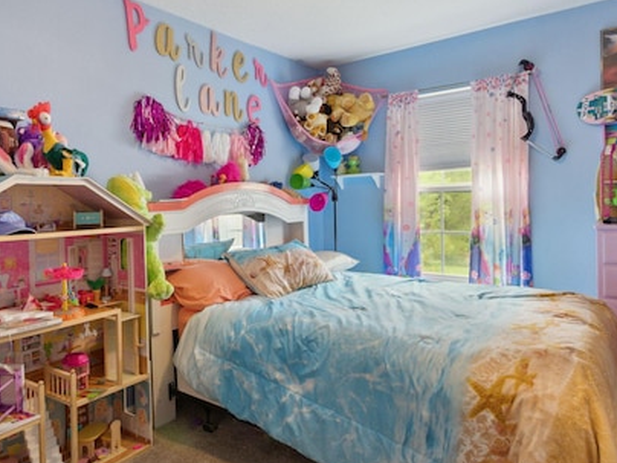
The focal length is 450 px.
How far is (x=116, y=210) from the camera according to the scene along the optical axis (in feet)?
7.07

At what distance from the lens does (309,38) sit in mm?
3338

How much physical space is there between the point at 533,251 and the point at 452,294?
1114 mm

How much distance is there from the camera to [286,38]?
3294 mm

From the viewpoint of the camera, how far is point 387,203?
383 centimetres

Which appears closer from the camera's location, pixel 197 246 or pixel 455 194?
pixel 197 246

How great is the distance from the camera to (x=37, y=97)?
206 centimetres

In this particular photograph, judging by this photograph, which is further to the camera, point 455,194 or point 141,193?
point 455,194

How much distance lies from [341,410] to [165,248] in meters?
1.37

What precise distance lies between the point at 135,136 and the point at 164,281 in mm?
907

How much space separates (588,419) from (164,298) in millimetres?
1824

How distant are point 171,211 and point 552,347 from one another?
1.94 metres

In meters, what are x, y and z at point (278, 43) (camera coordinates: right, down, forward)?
(-0.24, -1.48, 3.38)

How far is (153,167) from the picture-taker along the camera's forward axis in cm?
267

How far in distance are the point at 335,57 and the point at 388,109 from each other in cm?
66

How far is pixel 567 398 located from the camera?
1.45 m

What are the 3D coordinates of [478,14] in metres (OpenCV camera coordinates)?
(1.16, -1.50, 3.08)

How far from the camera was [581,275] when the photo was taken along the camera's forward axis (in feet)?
10.6

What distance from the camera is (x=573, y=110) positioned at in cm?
315

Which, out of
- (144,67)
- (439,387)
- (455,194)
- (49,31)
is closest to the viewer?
(439,387)

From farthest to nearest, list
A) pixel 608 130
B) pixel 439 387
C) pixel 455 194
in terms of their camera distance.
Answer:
pixel 455 194 > pixel 608 130 > pixel 439 387

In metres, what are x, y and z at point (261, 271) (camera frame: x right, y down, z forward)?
(-0.29, 0.23, 2.69)
